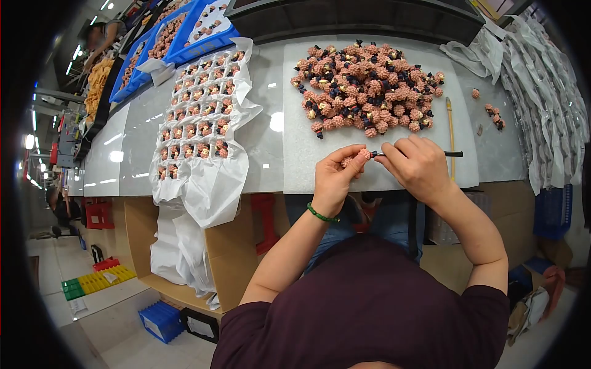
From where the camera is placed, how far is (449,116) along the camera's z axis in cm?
28.2

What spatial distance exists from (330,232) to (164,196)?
1.388 ft

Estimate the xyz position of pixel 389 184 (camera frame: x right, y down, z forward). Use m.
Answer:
(0.139, 0.002, 0.308)

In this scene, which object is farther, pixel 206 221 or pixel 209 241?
pixel 209 241

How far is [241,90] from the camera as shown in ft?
0.98

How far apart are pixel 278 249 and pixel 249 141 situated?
0.21 m

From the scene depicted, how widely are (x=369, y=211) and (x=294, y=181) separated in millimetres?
671

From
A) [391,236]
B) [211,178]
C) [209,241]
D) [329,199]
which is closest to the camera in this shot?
[329,199]

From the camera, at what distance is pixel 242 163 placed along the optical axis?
0.32m

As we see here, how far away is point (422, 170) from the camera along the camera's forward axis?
7.70 inches

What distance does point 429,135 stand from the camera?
297 millimetres

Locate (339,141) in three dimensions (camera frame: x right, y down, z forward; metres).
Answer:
(0.053, -0.075, 0.325)

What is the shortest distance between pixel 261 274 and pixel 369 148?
28.9 cm

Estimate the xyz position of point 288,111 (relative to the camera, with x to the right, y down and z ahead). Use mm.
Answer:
(-38, -137, 339)

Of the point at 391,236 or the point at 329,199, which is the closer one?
the point at 329,199

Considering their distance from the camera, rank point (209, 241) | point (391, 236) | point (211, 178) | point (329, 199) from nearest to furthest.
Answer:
point (329, 199), point (211, 178), point (209, 241), point (391, 236)

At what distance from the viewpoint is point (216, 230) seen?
441 mm

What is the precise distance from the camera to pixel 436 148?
0.655ft

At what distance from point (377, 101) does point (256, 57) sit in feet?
0.98

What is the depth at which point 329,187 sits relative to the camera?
0.863 ft

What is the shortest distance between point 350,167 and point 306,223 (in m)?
0.10

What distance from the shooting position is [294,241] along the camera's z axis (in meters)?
0.28

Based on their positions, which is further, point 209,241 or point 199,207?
point 209,241
